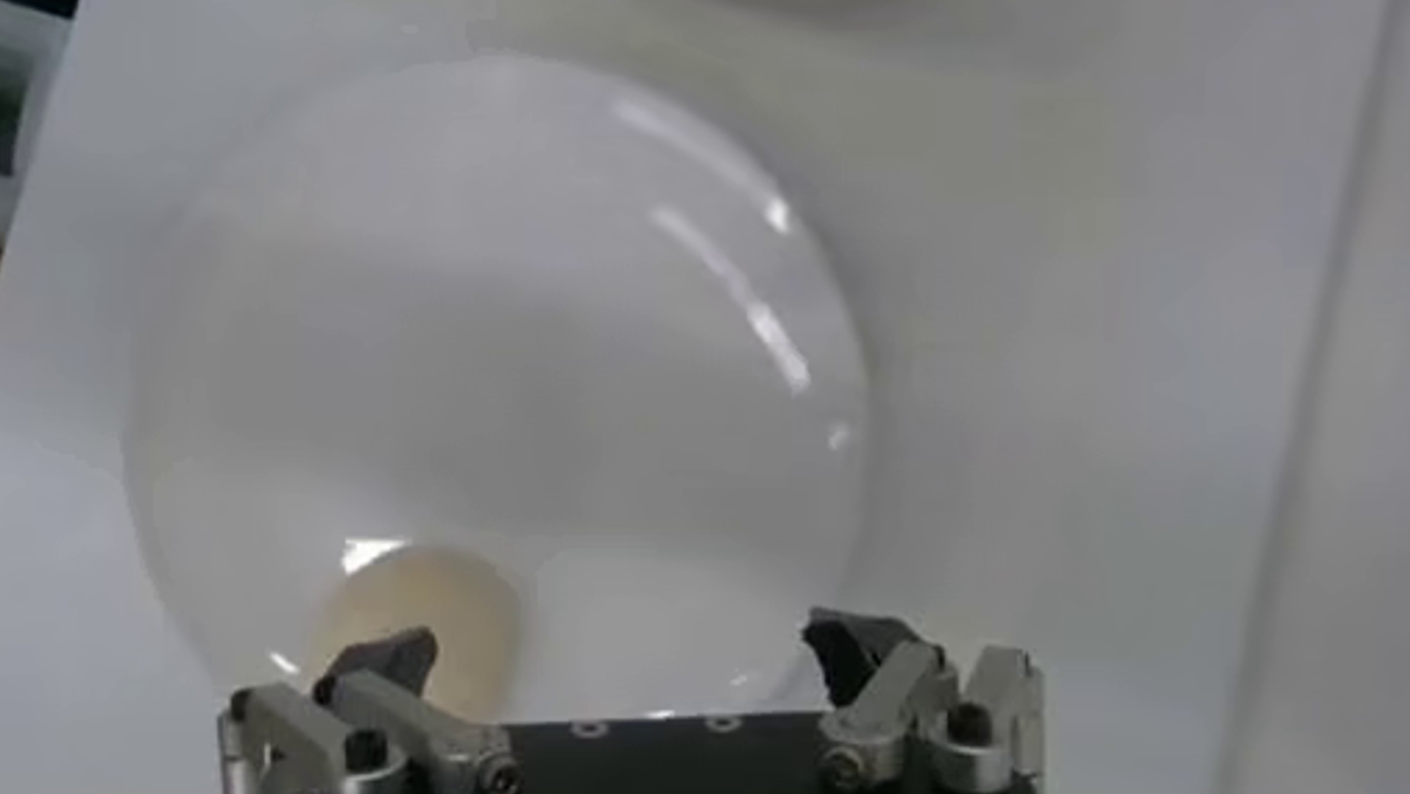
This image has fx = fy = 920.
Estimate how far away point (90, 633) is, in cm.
38.8
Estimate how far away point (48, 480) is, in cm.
38.8
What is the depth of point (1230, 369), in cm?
43.3
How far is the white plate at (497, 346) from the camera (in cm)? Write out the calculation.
Real size: about 31.7 cm
Opposite edges: (137, 346), (863, 425)
Size in pixels = sqrt((863 - 137)^2 + (425 - 346)^2) = 730 px
Distance from the camera = focal length * real size / size in pixels = 920 * 31.7 / 730 = 40.0 cm
